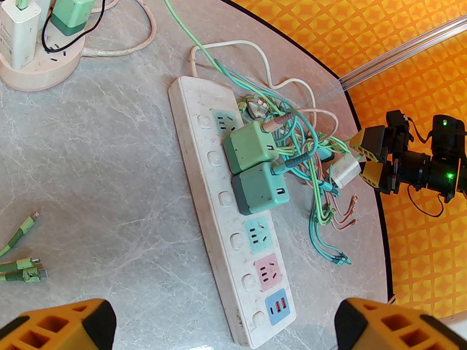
- For a person facing the camera, which one is on their right, the white power strip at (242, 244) or the light green charger at (74, 4)?
- the light green charger
- Is pulling the white power strip to the right in the photo a way to move it away from the white plug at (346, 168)?
- no
- To make the light green charger at (74, 4) bump the white plug by a sideways shove, should the shove go leftward or rightward, as the camera sees it?
- rightward
- Which statement about distance from the camera is true: the teal charger at (259, 190) is nearer or the white plug is nearer?
- the teal charger is nearer
- Splitting the photo into two halves along a vertical line through the gripper, is the teal charger at (259, 190) missing from the right or left part?
- left
